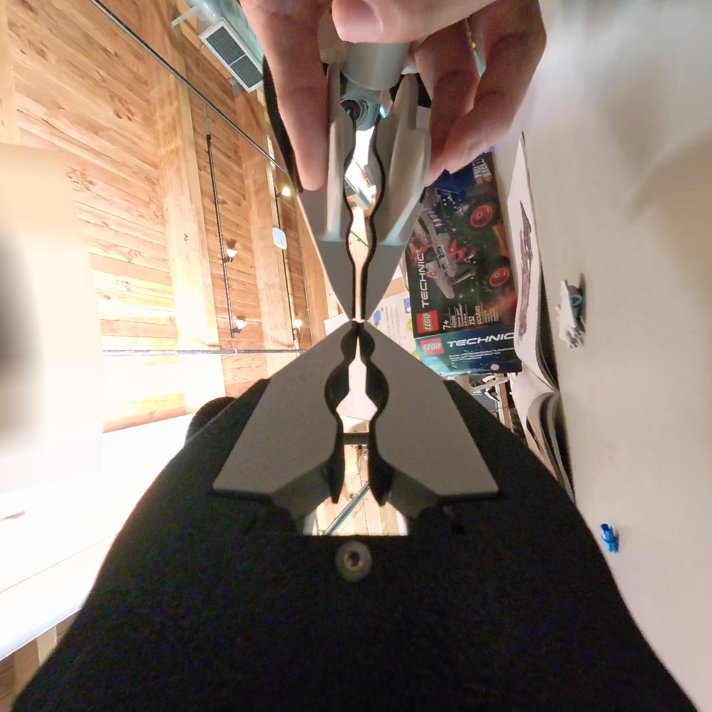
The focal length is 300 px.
Does the lego box at column 462, row 277 sit beyond the 0.3 metres mark from the camera?
Answer: Yep.
From where this photo was taken, how far away is the point at column 648, row 458 in m?
Answer: 0.10 metres or so.
distance from camera to the point at column 701, row 339 in m?
Answer: Depth: 0.07 metres.
From this vantage point, how far off is the point at column 634, row 137 in m?
Answer: 0.09 metres from the camera.
Say which is nearer to the lens: the point at column 109, row 5 or the point at column 364, row 12.
Answer: It's the point at column 364, row 12.
Can you measure the lego box at column 462, row 277 to the point at column 535, row 175 in m?
Answer: Estimated: 0.23 metres.
